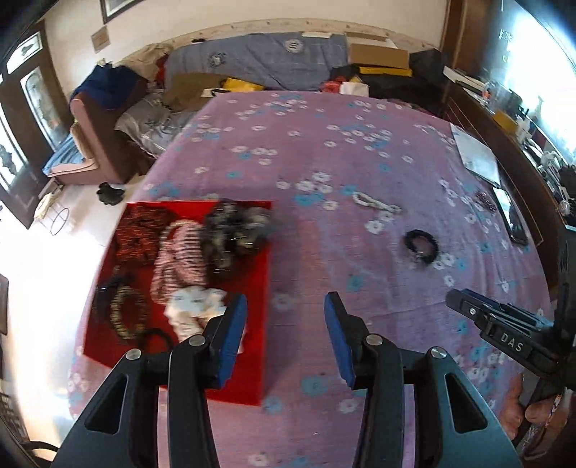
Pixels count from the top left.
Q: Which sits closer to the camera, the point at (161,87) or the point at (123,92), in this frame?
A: The point at (123,92)
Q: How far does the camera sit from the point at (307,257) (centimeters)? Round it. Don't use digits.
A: Twenty-eight centimetres
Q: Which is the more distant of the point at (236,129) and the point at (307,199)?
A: The point at (236,129)
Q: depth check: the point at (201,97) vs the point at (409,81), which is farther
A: The point at (201,97)
